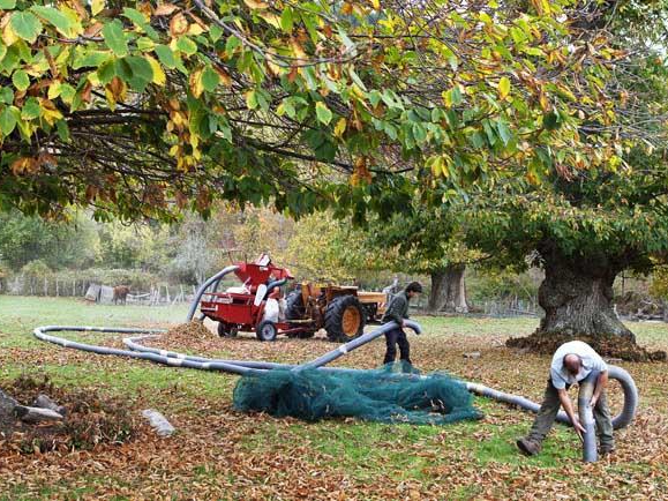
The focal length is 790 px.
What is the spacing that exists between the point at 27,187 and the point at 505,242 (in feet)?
34.2

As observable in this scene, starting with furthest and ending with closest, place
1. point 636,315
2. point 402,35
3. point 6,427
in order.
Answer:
point 636,315 → point 6,427 → point 402,35

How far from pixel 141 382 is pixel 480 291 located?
113 ft

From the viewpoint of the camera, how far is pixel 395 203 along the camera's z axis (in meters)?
6.47

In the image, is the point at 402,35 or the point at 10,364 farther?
the point at 10,364

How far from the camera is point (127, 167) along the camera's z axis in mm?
7194

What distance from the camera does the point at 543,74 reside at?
5889 millimetres

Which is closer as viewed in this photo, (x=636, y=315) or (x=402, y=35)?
(x=402, y=35)

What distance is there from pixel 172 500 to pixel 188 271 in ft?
122

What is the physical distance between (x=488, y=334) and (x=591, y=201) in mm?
9851

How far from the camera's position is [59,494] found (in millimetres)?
4883

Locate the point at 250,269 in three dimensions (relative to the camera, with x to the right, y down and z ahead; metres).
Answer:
(-1.81, 0.41, 17.05)

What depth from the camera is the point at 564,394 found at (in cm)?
631

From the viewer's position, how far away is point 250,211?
3867 cm

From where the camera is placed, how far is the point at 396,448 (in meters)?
6.49

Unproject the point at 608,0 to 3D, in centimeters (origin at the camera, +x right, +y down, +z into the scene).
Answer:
(414, -377, 1208)

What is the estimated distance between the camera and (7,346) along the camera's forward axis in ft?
42.0

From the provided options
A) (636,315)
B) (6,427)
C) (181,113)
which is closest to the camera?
(181,113)

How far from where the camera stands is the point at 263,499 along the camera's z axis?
16.5ft

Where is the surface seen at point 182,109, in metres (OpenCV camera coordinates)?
(-0.84, -0.78, 4.32)

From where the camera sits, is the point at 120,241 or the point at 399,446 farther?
the point at 120,241

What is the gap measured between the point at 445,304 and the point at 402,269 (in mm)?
8302

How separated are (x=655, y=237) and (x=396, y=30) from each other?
27.6ft
